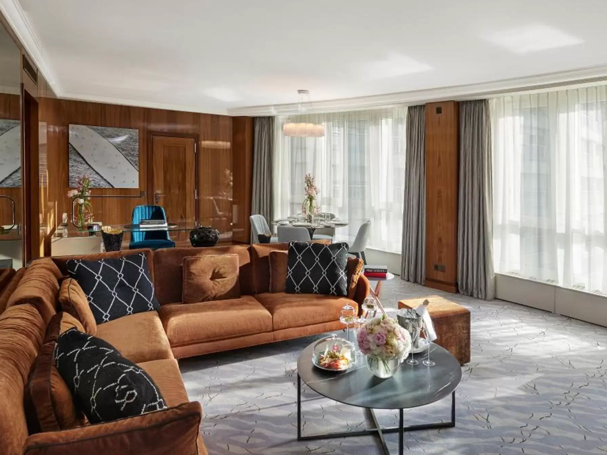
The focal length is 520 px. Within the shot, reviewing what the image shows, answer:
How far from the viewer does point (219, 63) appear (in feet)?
16.6

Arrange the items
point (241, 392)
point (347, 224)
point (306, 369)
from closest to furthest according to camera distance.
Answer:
point (306, 369) → point (241, 392) → point (347, 224)

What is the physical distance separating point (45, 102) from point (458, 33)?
5158 mm

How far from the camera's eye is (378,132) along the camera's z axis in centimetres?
733

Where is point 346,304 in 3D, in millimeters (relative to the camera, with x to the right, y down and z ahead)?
(363, 629, 4261)

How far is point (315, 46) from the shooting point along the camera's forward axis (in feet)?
13.8

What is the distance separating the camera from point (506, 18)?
3270mm

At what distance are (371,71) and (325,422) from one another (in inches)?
138

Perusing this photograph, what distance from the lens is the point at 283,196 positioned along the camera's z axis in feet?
28.5

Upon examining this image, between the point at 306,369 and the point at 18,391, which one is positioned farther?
the point at 306,369

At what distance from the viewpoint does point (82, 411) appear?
72.1 inches

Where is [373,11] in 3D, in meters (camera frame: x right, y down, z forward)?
(0.46, -1.39, 3.28)

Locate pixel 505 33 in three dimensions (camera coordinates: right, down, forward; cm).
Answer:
(144, -138, 358)

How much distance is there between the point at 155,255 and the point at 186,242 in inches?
163

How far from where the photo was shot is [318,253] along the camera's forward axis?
4447 millimetres

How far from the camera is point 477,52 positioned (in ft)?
13.6

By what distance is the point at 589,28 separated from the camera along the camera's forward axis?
11.1 feet

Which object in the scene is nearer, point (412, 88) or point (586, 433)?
point (586, 433)

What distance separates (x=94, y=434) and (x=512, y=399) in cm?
267

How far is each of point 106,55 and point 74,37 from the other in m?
0.62

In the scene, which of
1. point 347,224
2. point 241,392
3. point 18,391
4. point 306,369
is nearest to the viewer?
point 18,391

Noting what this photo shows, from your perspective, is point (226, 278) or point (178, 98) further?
point (178, 98)

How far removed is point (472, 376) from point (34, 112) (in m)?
5.01
